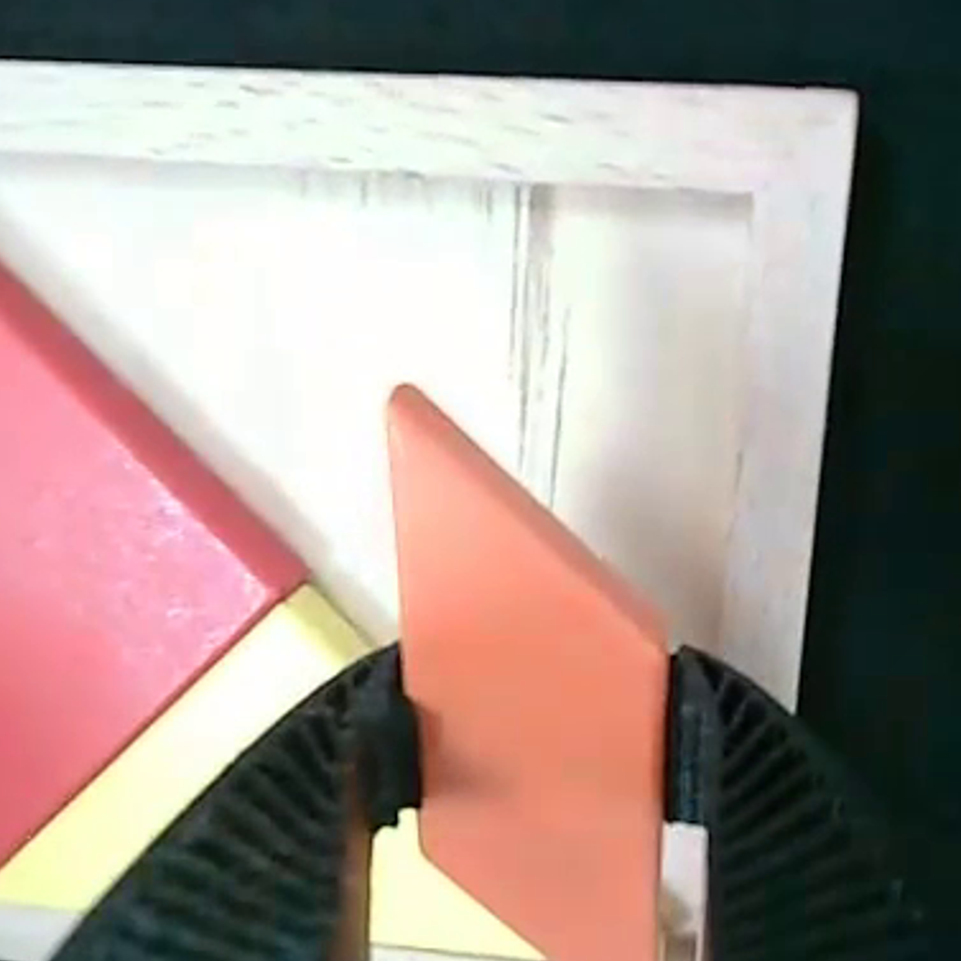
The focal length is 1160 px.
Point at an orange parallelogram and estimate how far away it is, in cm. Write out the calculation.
Location: (523, 628)
Edges: (417, 718), (667, 704)
Span in the image = sqrt((667 - 417)**2 + (718 - 704)**2) = 250 px
Physical span ~ 2.6 cm
Distance = focal length * physical span / span in the image = 1160 * 2.6 / 250 = 12.1 cm
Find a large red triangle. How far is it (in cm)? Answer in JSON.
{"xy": [42, 541], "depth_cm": 14.5}
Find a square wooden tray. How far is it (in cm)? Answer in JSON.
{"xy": [801, 353], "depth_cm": 12.9}
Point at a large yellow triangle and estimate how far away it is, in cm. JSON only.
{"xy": [169, 763], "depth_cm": 15.7}
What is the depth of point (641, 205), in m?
0.126
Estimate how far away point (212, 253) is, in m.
0.134
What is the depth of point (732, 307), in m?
0.129
